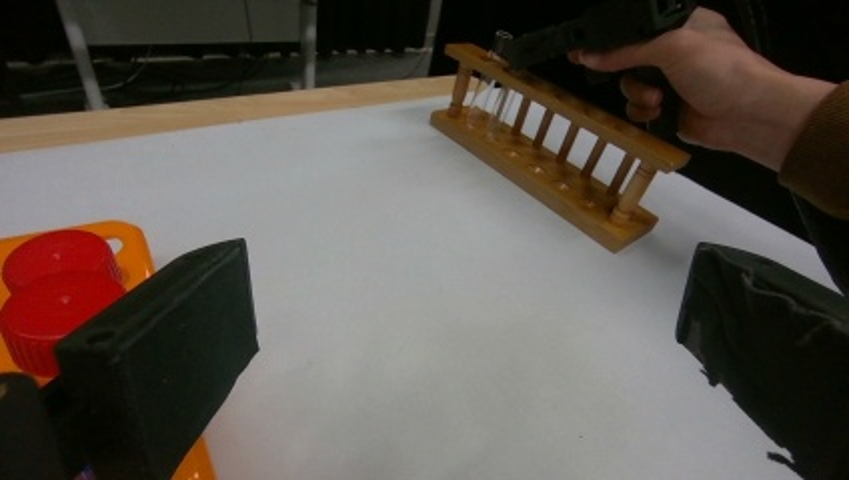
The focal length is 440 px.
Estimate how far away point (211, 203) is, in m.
0.309
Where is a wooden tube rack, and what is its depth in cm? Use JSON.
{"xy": [597, 205], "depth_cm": 38.2}
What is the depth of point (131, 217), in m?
0.284
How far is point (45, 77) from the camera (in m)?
1.584
